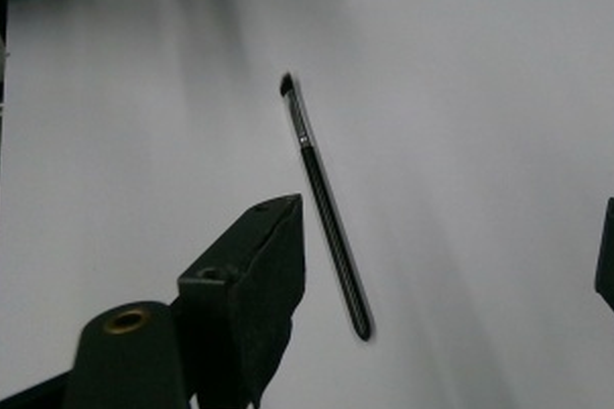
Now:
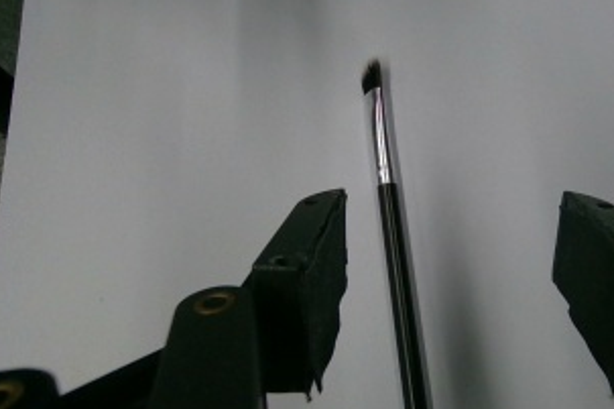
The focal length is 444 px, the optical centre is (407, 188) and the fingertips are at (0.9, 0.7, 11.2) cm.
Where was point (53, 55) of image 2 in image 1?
[36, 108]
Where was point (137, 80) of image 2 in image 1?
[106, 114]
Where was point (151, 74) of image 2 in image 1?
[117, 108]
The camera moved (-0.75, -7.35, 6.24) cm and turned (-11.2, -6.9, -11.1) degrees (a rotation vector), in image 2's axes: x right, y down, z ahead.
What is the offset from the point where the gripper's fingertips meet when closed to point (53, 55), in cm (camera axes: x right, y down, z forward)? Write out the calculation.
In image 1: (36, 108)
Lens distortion: small
With the camera's turn undone = (36, 108) rotated by (11.2, 6.9, 11.1) degrees = (127, -40)
Parallax in y = -40 - 55 = -95 px
Pixels from centre = -40 - 188 = -228 px
Depth = (focal length * move down - pixels from centre * move ahead) / parallax = (444 * (-7.35) - (-228) * 6.24) / (-95) = (-3263.4 - (-1422.72)) / (-95) = -1840.68 / (-95) = 19.4 cm
Right of the camera ≈ -15.7 cm
Down from the camera ≈ -5.9 cm
Offset = (right, down, depth) - fingertips = (-15.7, -5.9, 19.4) - (0.9, 0.7, 11.2) = (-16.6, -6.6, 8.2) cm
Between the fingers? no
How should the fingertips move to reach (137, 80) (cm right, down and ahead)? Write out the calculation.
In image 1: (106, 114)
Lens distortion: small
With the camera's turn undone = (106, 114) rotated by (11.2, 6.9, 11.1) degrees = (190, -23)
Parallax in y = -23 - 80 = -103 px
Pixels from centre = -23 - 188 = -211 px
Depth = (focal length * move down - pixels from centre * move ahead) / parallax = (444 * (-7.35) - (-211) * 6.24) / (-103) = (-3263.4 - (-1316.64)) / (-103) = -1946.76 / (-103) = 18.9 cm
Right of the camera ≈ -11.7 cm
Down from the camera ≈ -4.6 cm
Offset = (right, down, depth) - fingertips = (-11.7, -4.6, 18.9) - (0.9, 0.7, 11.2) = (-12.6, -5.3, 7.7) cm
Between the fingers? no
